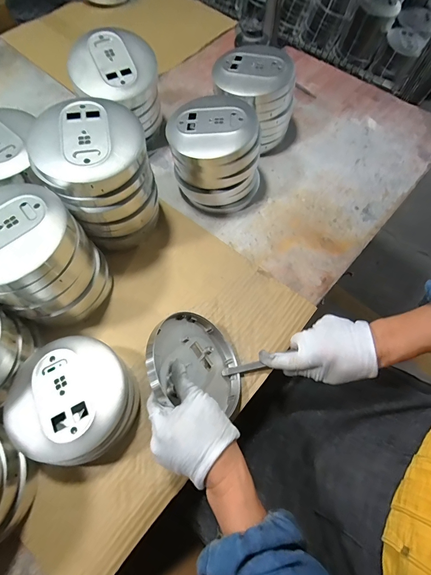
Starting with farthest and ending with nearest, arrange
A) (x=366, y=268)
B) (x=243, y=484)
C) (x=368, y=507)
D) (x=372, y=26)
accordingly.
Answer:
(x=366, y=268), (x=372, y=26), (x=368, y=507), (x=243, y=484)

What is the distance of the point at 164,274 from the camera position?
0.49 meters

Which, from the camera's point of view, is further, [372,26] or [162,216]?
[372,26]

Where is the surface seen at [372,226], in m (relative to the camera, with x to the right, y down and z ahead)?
(0.265, -0.103, 0.520)

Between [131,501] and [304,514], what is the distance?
209mm

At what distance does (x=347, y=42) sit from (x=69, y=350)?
1.27 meters

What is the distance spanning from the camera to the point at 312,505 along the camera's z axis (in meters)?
0.38

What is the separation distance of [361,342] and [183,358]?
0.690 ft

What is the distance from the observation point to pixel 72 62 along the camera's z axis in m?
0.47

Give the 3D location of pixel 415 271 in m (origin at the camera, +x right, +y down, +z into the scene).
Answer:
(0.763, -0.062, 1.175)

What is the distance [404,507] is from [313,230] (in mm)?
384

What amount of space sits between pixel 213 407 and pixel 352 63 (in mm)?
1256

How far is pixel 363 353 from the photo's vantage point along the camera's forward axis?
0.36 metres

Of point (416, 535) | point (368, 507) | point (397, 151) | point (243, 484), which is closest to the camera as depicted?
point (416, 535)

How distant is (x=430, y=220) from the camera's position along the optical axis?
134.1cm

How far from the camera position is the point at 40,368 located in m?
0.36

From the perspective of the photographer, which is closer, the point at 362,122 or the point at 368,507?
the point at 368,507

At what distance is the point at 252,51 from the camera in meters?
0.52

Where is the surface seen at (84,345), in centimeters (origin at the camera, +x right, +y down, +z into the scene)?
(-16.0, 7.1, 37.9)

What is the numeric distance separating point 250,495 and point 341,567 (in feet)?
0.57

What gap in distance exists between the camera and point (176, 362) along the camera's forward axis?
359 millimetres

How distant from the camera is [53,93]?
67.8 cm

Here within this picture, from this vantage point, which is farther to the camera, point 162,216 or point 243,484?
point 162,216
